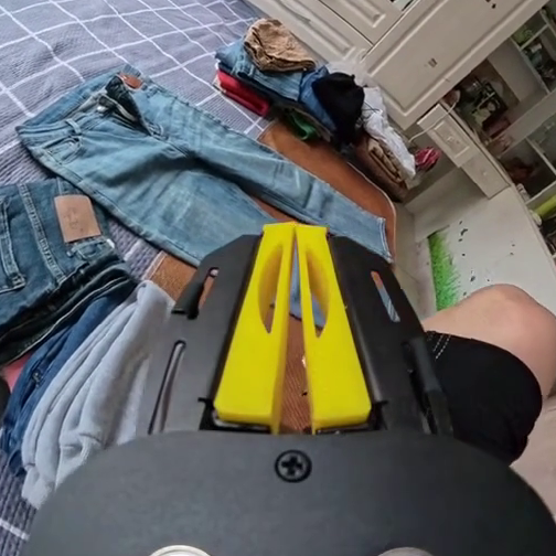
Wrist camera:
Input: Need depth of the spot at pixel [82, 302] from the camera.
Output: 51.2 centimeters
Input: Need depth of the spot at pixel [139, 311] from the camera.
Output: 52.6 centimeters
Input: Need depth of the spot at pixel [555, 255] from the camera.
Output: 176.4 centimeters
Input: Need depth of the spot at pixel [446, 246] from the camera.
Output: 284.9 centimeters
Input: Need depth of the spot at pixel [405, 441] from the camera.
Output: 5.5 centimeters
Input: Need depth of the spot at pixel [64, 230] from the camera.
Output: 58.3 centimeters
